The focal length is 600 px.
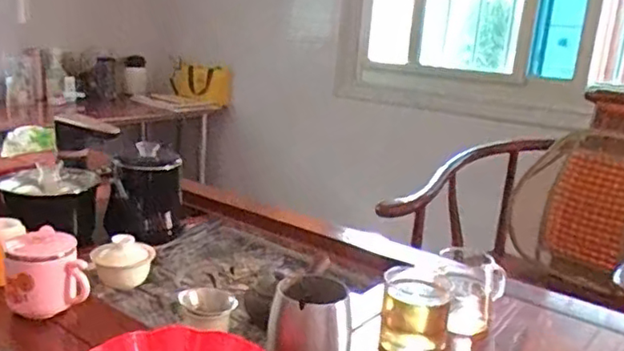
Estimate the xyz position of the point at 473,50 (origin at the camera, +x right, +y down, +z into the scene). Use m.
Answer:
(0.627, -0.486, 2.401)

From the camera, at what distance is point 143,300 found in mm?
868

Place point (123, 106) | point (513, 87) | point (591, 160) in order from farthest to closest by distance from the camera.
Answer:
point (123, 106) → point (513, 87) → point (591, 160)

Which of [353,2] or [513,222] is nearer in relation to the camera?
[513,222]

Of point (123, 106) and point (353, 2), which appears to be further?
point (123, 106)

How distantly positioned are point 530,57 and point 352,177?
0.897m

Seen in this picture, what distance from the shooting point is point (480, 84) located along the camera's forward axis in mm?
2103

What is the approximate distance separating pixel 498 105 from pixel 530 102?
0.356 ft

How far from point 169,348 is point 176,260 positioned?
42.1 centimetres

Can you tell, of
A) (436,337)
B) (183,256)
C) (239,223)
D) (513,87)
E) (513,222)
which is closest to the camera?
(436,337)

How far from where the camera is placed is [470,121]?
2.166 meters

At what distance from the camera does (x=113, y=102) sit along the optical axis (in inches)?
103.04

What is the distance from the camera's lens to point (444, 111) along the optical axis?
7.284ft

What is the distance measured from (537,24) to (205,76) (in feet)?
4.458

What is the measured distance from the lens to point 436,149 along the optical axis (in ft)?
7.594

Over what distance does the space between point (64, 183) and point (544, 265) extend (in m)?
1.262

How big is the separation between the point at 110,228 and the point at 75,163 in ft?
0.620

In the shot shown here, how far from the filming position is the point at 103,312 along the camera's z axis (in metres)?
0.753

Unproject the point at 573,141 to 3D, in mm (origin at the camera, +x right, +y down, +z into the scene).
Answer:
(684, -89, 1617)

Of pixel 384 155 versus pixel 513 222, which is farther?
pixel 384 155

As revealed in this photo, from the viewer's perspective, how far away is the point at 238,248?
105.7cm

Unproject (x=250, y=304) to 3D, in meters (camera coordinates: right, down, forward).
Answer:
(-0.084, 0.175, 0.812)

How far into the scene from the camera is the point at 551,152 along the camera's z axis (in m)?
1.653
